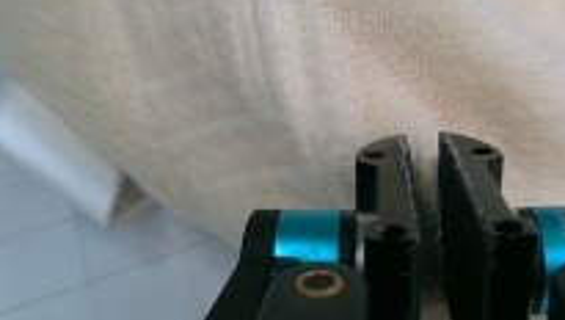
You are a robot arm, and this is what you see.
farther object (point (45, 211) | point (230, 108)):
point (45, 211)
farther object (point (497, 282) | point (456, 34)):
point (456, 34)
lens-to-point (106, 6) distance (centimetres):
14.4
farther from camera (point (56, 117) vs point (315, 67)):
point (56, 117)
